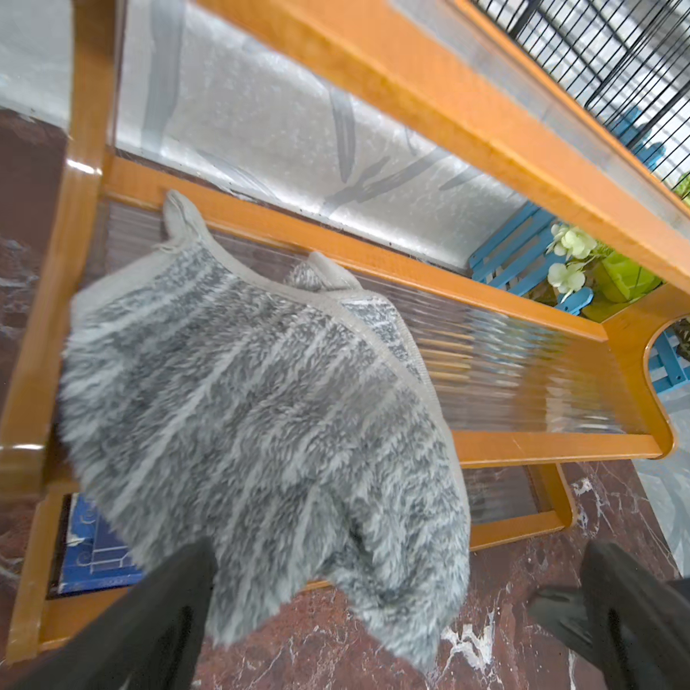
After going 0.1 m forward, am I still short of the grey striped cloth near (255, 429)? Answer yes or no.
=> No
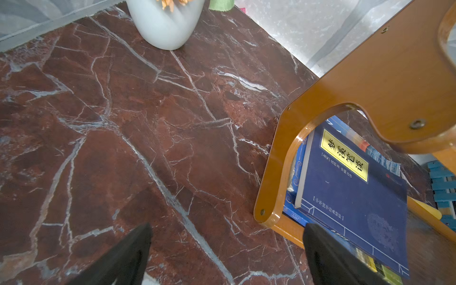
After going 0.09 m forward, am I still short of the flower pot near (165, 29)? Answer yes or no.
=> Yes
